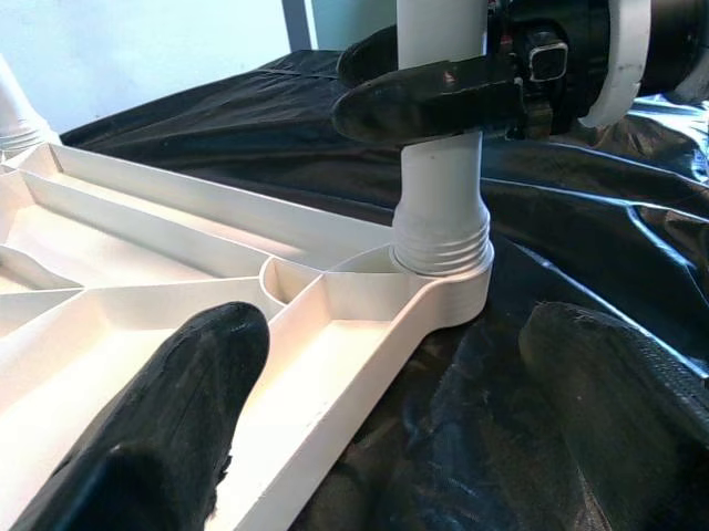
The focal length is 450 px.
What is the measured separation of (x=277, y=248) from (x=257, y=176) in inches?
6.11

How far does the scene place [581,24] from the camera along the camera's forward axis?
14.2cm

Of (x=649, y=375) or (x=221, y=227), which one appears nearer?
(x=649, y=375)

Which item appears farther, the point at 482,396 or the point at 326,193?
the point at 326,193

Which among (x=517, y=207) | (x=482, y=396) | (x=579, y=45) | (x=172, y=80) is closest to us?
(x=579, y=45)

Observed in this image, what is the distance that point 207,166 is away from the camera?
0.463 m

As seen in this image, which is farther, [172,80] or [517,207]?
[172,80]

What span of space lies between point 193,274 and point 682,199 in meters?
0.328

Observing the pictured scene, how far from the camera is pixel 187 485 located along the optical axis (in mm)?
66

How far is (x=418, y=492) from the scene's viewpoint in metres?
0.164

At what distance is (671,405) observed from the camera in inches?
2.46

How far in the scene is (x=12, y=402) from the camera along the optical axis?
0.208 meters

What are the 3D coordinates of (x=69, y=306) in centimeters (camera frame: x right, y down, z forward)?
(-15.0, 2.0, 23.1)

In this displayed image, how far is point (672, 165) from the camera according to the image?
12.81 inches

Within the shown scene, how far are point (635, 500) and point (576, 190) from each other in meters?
0.298

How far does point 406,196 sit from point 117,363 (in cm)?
16.7

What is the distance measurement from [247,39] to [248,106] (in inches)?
14.21

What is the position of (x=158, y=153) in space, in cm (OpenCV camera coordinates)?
(-21.7, -12.9, 49.1)

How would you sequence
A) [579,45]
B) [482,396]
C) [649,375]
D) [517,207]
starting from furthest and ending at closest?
[517,207] → [482,396] → [579,45] → [649,375]

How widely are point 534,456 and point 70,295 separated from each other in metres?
0.242

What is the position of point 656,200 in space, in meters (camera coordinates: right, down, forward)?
(0.206, -0.047, 0.298)

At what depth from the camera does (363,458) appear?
178mm

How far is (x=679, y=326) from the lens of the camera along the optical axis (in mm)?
216
